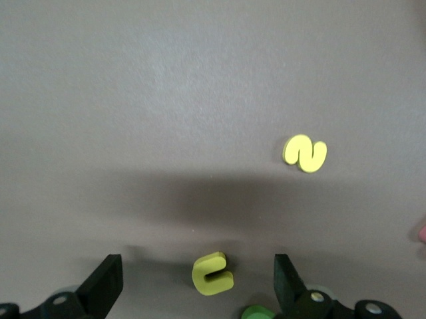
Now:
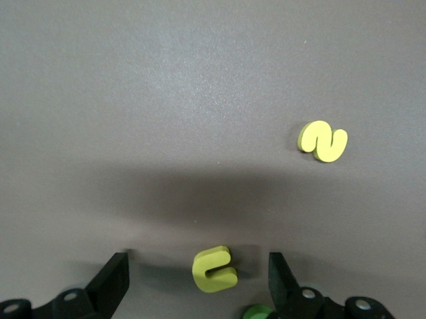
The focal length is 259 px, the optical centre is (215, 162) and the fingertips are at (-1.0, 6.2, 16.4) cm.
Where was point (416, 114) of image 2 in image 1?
[389, 125]
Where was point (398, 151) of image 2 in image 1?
[375, 158]
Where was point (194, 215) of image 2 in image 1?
[192, 221]
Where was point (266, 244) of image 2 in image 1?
[260, 247]
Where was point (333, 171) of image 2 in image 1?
[316, 180]
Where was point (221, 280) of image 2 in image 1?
[218, 284]
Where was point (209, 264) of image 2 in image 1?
[207, 269]
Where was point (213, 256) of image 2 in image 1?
[210, 261]
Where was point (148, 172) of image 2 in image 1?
[146, 181]
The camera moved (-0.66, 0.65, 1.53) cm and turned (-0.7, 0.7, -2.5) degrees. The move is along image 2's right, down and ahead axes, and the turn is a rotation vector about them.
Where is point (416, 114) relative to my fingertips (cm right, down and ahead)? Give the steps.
In image 1: (389, 125)
Lens distortion: small
With the camera's turn undone = (389, 125) rotated by (0.7, -0.7, 2.5) degrees = (386, 130)
Disparity in x = 386 - 416 = -30 px
Pixels from centre = 386 - 215 = 171 px
Depth = (focal length · move right - pixels from centre · move ahead) / disparity = (259 · (-0.66) - 171 · 1.53) / (-30) = (-170.94 - 261.63) / (-30) = -432.57 / (-30) = 14.4 cm
Right of the camera = (x - centre x) · depth / focal length = (416 - 215) · 14.4 / 259 = 11.2 cm
Down from the camera = (y - centre y) · depth / focal length = (114 - 162) · 14.4 / 259 = -2.7 cm
Offset = (right, down, depth) - fingertips = (11.2, -2.7, 14.4) - (-1.0, 6.2, 16.4) = (12.2, -8.9, -2.0) cm
Between the fingers? no
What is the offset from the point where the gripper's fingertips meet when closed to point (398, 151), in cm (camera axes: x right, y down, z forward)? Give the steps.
In image 1: (375, 158)
Lens distortion: small
With the camera's turn undone = (375, 158) rotated by (0.7, -0.7, 2.5) degrees = (371, 162)
Disparity in x = 371 - 398 = -27 px
Pixels from centre = 371 - 215 = 156 px
Depth = (focal length · move right - pixels from centre · move ahead) / disparity = (259 · (-0.66) - 156 · 1.53) / (-27) = (-170.94 - 238.68) / (-27) = -409.62 / (-27) = 15.2 cm
Right of the camera ≈ 10.9 cm
Down from the camera ≈ -0.7 cm
Offset = (right, down, depth) - fingertips = (10.9, -0.7, 15.2) - (-1.0, 6.2, 16.4) = (11.9, -6.9, -1.2) cm
Between the fingers? no
